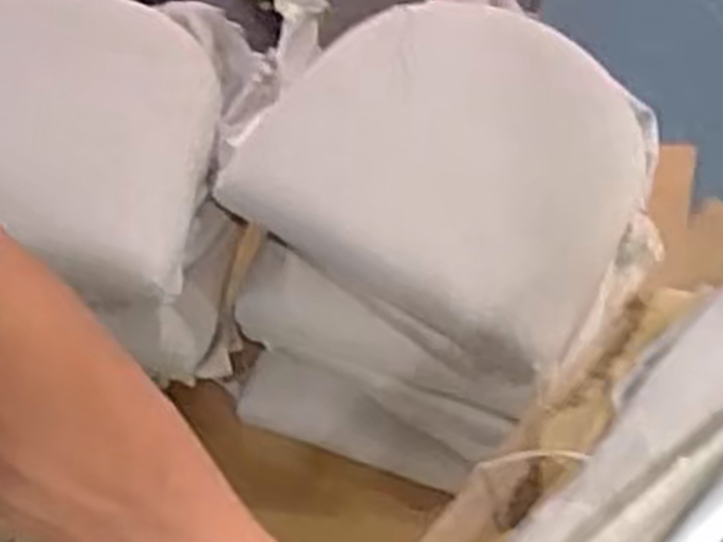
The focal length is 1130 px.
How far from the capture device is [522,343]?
1.23 metres

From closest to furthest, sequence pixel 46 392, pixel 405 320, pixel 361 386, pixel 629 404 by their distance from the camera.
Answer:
1. pixel 46 392
2. pixel 629 404
3. pixel 405 320
4. pixel 361 386

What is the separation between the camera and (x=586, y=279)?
1.27 metres

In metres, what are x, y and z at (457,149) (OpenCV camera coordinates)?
(0.122, -0.154, 1.422)

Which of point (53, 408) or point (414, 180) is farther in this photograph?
point (414, 180)

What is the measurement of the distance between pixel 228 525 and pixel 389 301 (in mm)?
869

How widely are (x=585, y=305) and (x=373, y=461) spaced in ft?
1.60

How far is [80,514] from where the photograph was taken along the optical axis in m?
0.44

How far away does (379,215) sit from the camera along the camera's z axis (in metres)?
1.36

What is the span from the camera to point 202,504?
45.9 centimetres

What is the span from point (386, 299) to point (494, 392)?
16.6 centimetres

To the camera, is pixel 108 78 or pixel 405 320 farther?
pixel 108 78

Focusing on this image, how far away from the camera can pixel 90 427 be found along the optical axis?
423 millimetres

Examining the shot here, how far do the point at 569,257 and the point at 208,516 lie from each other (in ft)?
2.92

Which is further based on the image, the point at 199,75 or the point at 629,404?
the point at 199,75

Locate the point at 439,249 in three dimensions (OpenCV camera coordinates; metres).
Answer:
(0.093, -0.025, 1.336)

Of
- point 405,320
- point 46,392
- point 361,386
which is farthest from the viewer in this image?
point 361,386

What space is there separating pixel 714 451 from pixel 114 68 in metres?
1.18

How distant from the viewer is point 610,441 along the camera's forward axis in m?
0.57

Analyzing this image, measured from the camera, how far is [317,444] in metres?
1.62

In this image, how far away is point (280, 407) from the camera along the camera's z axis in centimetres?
160.5

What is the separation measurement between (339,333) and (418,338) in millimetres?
116

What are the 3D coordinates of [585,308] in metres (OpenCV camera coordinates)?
(0.245, 0.041, 1.231)
